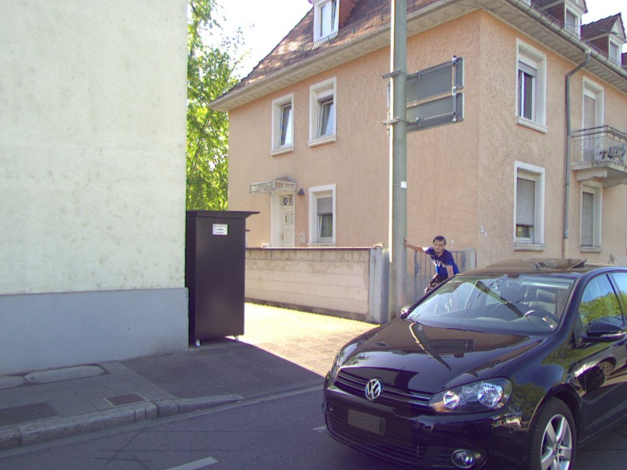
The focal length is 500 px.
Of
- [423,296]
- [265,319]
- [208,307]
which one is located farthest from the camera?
[265,319]

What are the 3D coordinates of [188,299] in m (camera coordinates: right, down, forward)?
(-1.79, 0.89, 7.15)

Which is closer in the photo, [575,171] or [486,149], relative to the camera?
[486,149]

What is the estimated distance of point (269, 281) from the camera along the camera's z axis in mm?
12800

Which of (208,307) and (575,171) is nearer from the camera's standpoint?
(208,307)

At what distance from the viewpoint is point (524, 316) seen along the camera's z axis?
5.04m

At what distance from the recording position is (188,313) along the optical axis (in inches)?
282

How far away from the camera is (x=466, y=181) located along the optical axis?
12.4m

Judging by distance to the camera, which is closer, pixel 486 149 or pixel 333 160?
pixel 486 149

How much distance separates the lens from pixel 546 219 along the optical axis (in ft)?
47.1

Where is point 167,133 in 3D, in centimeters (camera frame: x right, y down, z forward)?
(-204, -136, 709)

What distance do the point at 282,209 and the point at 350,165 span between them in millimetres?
4057

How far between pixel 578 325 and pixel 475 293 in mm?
1011

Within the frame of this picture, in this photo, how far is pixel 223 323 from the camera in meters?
7.63

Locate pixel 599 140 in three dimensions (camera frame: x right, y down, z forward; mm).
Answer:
(9635, -3039, 17173)

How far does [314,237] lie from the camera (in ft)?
55.5

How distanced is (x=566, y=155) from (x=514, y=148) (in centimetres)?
308

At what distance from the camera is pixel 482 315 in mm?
5300

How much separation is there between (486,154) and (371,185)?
11.6 feet

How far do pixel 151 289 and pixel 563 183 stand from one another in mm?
12880

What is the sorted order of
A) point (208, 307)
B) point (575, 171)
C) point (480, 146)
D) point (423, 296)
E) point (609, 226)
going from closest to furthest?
point (423, 296)
point (208, 307)
point (480, 146)
point (575, 171)
point (609, 226)

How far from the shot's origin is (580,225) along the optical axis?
52.0 ft

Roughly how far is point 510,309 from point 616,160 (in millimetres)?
12299
